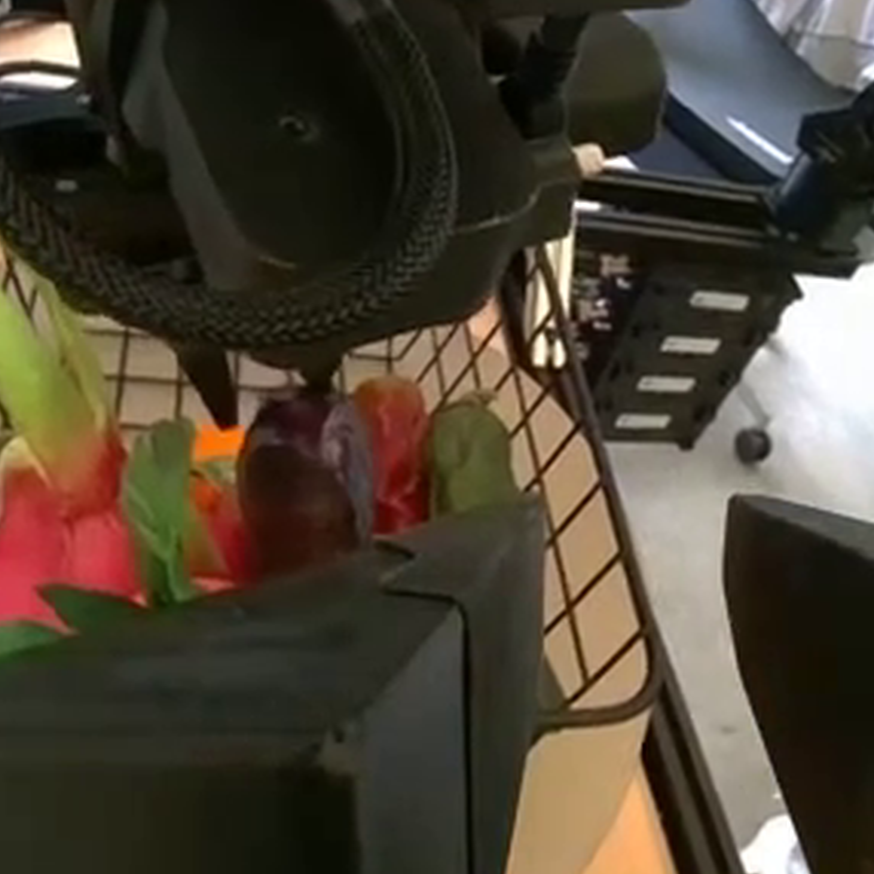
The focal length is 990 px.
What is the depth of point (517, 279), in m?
0.569
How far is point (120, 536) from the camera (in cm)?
28.6
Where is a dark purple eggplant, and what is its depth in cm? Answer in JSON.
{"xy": [310, 456], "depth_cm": 25.5}
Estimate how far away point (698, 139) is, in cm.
133.5
